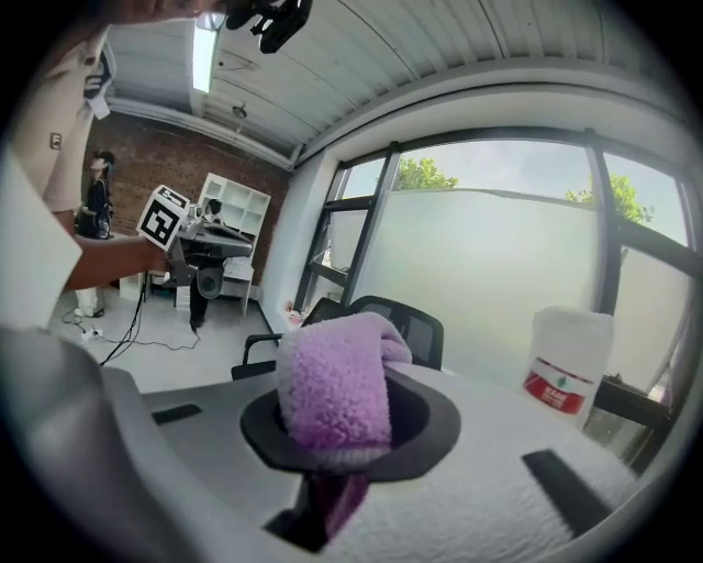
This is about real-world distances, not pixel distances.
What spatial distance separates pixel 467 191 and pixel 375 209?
2.607 feet

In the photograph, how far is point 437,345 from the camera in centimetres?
39.8

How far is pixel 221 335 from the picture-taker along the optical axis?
5.492 ft

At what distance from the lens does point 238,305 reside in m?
2.612

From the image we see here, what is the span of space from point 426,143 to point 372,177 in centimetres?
71.0

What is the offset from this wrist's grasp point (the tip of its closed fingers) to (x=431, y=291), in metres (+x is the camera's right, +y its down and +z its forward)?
(0.543, 0.053, 0.975)

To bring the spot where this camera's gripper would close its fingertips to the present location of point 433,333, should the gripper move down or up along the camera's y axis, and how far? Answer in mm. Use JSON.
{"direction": "down", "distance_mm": 110}

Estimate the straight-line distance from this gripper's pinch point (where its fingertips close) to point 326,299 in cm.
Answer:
110.7

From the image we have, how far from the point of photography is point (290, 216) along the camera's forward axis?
7.886ft

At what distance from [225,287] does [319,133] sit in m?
2.985

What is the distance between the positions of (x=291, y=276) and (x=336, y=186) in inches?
56.06

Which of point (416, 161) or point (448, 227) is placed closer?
point (448, 227)

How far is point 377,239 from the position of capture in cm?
153.1

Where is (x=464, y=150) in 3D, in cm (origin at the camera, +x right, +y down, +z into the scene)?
(88.4, -101.2, 98.7)

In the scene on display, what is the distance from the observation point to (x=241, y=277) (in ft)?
7.192

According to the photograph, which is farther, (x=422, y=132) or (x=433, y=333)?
(x=422, y=132)

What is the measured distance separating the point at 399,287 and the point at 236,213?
2688 millimetres

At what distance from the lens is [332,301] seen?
3.781 feet

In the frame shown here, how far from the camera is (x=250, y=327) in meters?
2.164

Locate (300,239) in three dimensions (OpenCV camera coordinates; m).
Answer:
(-0.711, -0.503, 2.139)

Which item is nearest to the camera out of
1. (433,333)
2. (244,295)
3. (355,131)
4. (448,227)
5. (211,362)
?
(433,333)

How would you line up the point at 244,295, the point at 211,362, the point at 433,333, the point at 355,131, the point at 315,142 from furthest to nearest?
1. the point at 244,295
2. the point at 315,142
3. the point at 355,131
4. the point at 211,362
5. the point at 433,333

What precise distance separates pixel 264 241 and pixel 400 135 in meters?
2.737

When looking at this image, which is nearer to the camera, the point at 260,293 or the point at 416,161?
the point at 416,161

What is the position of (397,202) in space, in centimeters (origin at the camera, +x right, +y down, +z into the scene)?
(39.8, -67.3, 141.6)

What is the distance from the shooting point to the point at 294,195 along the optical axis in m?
2.474

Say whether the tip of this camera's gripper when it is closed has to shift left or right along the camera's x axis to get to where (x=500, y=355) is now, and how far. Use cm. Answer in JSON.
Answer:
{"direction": "right", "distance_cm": 82.4}
